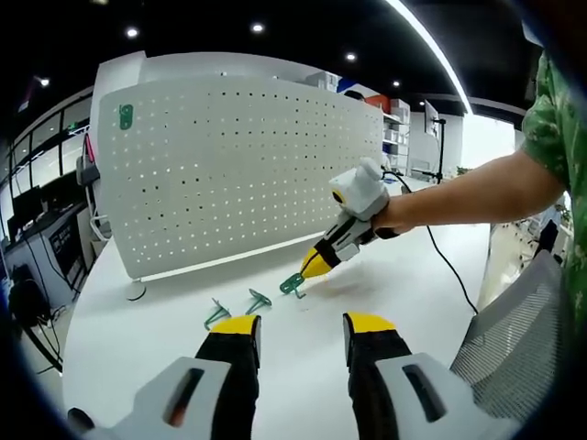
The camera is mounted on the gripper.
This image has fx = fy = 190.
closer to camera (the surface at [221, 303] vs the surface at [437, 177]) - The surface at [221, 303]
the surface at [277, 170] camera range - 38.4 cm
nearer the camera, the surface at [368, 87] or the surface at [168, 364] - The surface at [168, 364]
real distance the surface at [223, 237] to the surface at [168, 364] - 26.2 cm
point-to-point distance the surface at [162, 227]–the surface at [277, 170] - 25.3 cm
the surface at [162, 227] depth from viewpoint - 29.2 cm
